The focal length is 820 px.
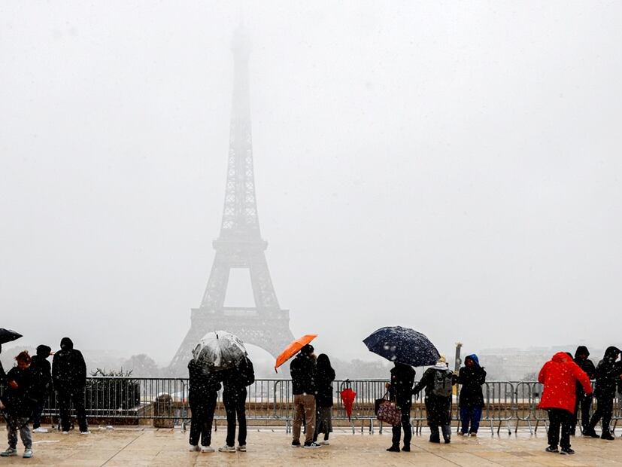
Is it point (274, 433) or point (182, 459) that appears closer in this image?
point (182, 459)

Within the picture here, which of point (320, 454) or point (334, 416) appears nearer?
point (320, 454)

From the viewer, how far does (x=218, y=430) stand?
577 inches

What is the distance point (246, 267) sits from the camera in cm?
7168

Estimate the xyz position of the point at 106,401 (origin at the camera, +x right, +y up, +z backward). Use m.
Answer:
(-3.97, -3.27, -15.90)

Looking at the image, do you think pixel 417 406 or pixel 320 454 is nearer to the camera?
pixel 320 454

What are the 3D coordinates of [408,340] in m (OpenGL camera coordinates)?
(1.41, -1.55, -11.86)

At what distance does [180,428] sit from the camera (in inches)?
601

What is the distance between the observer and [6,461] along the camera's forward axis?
9.83 metres

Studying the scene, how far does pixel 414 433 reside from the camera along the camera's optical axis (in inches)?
585

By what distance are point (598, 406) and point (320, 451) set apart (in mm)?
5160

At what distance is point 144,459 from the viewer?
1021 centimetres

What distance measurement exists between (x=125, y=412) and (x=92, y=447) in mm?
4405

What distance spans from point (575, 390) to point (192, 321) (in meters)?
57.0

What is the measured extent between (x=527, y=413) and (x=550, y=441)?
32.1ft

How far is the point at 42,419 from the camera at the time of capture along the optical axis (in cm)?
1559

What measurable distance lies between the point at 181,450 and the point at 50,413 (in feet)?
16.9

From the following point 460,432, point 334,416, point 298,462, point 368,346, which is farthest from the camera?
point 334,416

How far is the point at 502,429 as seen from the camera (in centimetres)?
1567

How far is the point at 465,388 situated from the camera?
44.4 ft

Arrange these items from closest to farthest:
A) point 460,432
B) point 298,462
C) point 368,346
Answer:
point 298,462, point 368,346, point 460,432

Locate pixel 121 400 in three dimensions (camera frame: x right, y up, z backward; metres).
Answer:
(-3.66, -3.22, -15.82)

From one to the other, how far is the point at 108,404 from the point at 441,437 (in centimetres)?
632
